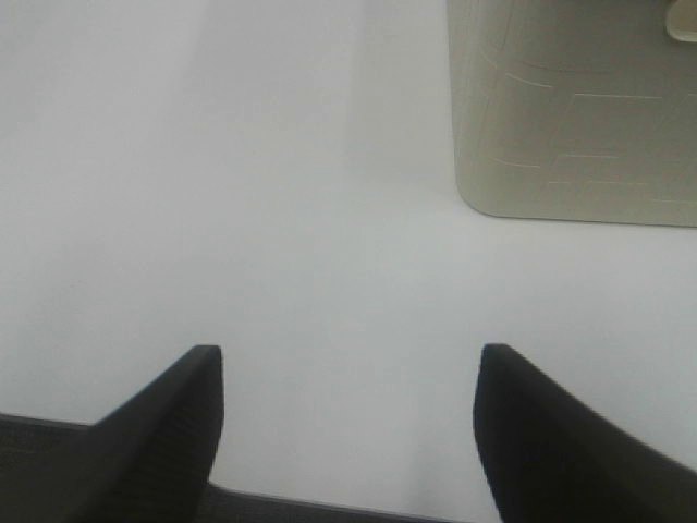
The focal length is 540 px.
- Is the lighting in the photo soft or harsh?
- Soft
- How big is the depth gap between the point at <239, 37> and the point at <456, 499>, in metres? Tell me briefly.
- Roughly 0.22 m.
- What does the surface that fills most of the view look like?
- It is a plain, smooth, pale grey or white surface.
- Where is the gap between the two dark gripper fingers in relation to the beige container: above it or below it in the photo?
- The gap between the gripper fingers is below the beige container in the photo.
